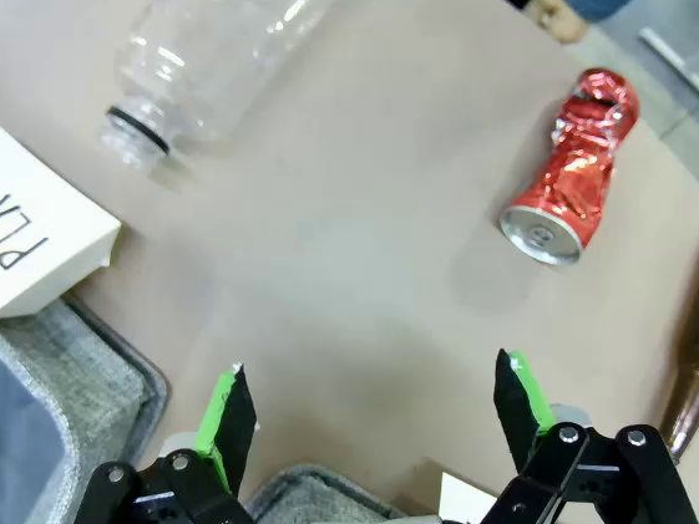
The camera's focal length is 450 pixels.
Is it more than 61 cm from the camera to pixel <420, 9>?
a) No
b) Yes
a
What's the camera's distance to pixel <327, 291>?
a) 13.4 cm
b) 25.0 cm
b
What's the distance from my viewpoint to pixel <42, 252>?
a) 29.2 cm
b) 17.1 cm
b
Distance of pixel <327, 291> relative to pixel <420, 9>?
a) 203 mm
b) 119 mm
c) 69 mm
a
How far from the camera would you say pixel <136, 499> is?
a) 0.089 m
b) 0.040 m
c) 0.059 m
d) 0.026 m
a
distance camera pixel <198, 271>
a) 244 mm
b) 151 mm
a
